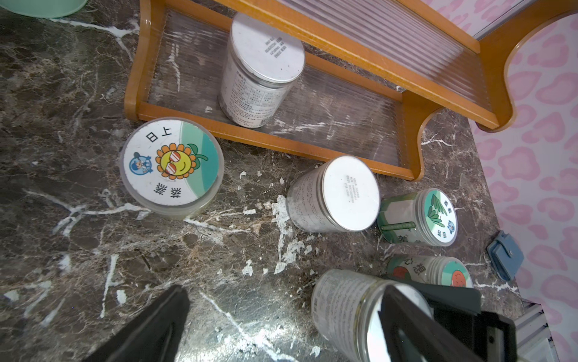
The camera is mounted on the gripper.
**Question:** How far away from the viewer does the point at [352, 303] sit?
**Answer:** 20.3 cm

**Question:** Is it the case that the point at [389, 340] lies farther from the camera than the point at [211, 86]? Reply YES or NO.
**Answer:** NO

**Question:** In three-dimensional space, how far apart are the point at [352, 303] and the point at [334, 110]?
**Answer:** 30.2 cm

**Question:** How far do you reckon the point at [389, 340] is from the point at [424, 185]?
**Answer:** 45.5 cm

**Question:** What's farther from the viewpoint: the point at [424, 185] or the point at [334, 110]?
**Answer:** the point at [424, 185]

